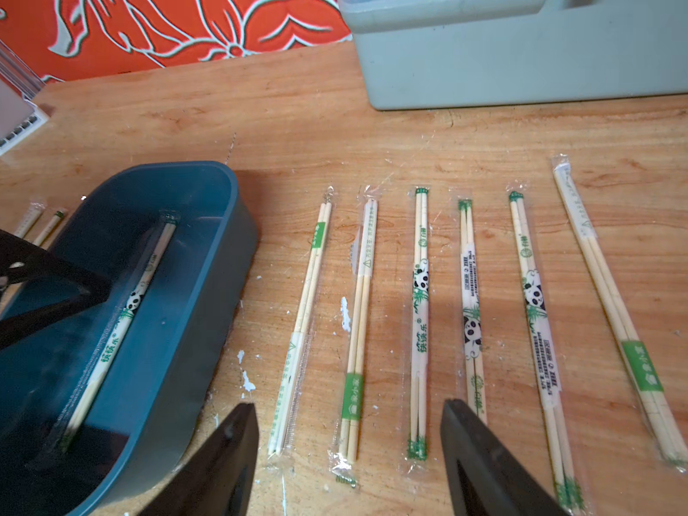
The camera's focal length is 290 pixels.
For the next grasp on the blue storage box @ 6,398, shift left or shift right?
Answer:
left
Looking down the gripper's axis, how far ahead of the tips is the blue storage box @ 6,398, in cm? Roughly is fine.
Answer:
~8cm
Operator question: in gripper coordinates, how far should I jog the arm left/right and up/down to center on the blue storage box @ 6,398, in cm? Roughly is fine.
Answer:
26cm to the left; 10cm down
